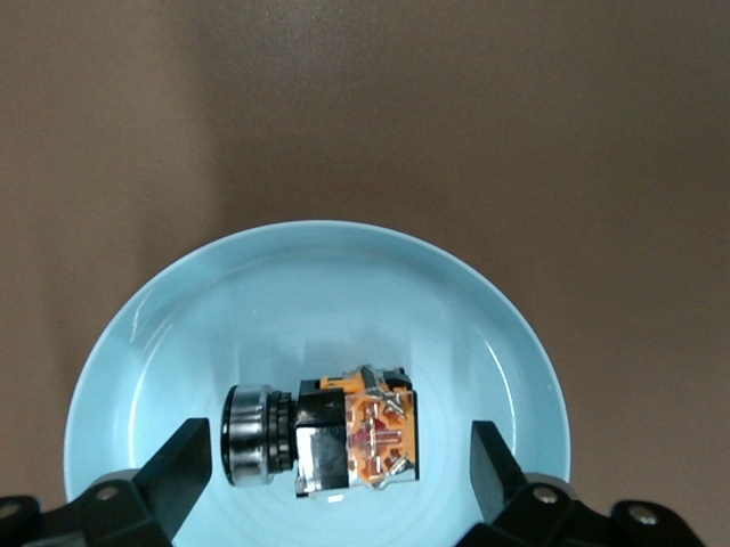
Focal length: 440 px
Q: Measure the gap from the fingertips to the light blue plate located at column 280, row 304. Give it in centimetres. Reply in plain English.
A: Distance from the fingertips to the light blue plate: 5.8 centimeters.
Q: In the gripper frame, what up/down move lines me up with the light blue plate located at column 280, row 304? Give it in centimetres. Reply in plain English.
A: Shift 5.1 centimeters up.
